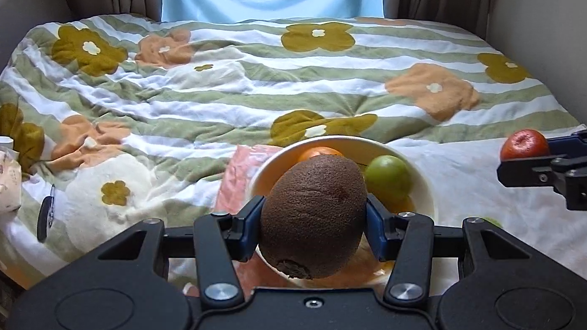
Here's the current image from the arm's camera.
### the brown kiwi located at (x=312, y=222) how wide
4.2cm

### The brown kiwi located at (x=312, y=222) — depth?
11.4cm

